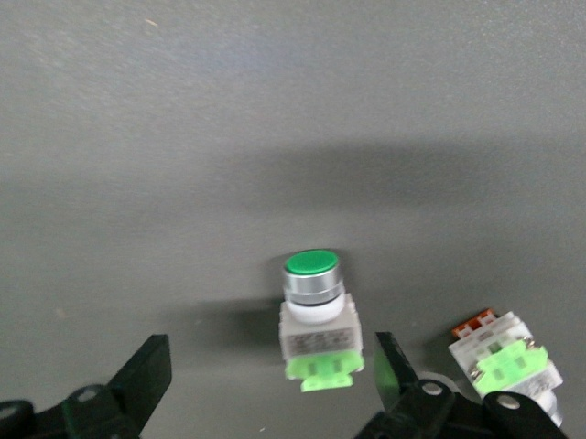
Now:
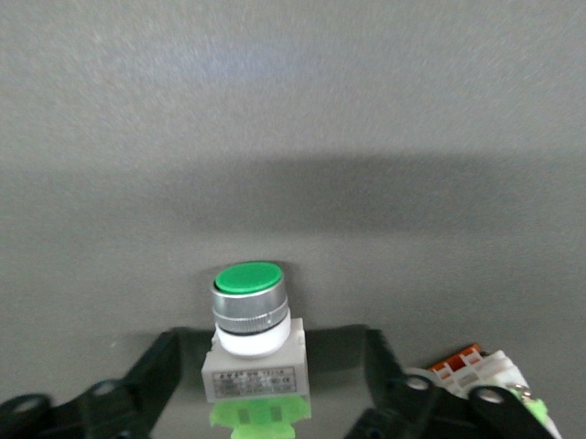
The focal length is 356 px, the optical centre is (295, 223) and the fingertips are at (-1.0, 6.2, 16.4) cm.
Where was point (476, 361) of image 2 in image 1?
[491, 321]
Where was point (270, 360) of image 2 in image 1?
[332, 325]
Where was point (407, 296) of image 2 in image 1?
[433, 272]
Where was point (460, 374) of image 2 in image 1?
[478, 332]
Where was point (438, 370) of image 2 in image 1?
[460, 331]
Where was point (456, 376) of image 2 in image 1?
[475, 334]
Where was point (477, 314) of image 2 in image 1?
[490, 283]
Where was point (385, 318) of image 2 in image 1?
[417, 289]
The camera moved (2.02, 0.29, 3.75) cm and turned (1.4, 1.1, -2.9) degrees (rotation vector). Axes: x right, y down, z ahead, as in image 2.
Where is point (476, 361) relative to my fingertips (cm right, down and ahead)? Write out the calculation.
Match in image 1: (491, 321)
Lens distortion: small
Without the rotation = (491, 321) rotated by (-1.4, -1.1, 2.9) degrees = (478, 339)
Parallax in y = 339 - 361 = -22 px
Pixels from centre = 339 - 223 = 116 px
Depth = (focal length * move down - pixels from centre * move ahead) / parallax = (356 * 0.29 - 116 * 3.75) / (-22) = (103.24 - 435) / (-22) = -331.76 / (-22) = 15.1 cm
Right of the camera = (x - centre x) * depth / focal length = (476 - 295) * 15.1 / 356 = 7.7 cm
Down from the camera = (y - centre y) * depth / focal length = (361 - 223) * 15.1 / 356 = 5.9 cm
From the fingertips = (right, down, depth) - fingertips = (7.7, 5.9, 15.1) - (-1.0, 6.2, 16.4) = (8.7, -0.3, -1.3) cm
Between the fingers? no
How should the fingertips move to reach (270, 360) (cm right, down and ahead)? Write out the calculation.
Match in image 1: (332, 325)
Lens distortion: small
Without the rotation = (332, 325) rotated by (-1.4, -1.1, 2.9) degrees = (320, 336)
Parallax in x = 320 - 270 = 50 px
Pixels from centre = 320 - 295 = 25 px
Depth = (focal length * move right - pixels from centre * move ahead) / parallax = (356 * 2.02 - 25 * 3.75) / 50 = (719.12 - 93.75) / 50 = 625.37 / 50 = 12.5 cm
Right of the camera = (x - centre x) * depth / focal length = (270 - 295) * 12.5 / 356 = -0.9 cm
Down from the camera = (y - centre y) * depth / focal length = (360 - 223) * 12.5 / 356 = 4.8 cm
From the fingertips = (right, down, depth) - fingertips = (-0.9, 4.8, 12.5) - (-1.0, 6.2, 16.4) = (0.1, -1.4, -3.9) cm
Between the fingers? maybe
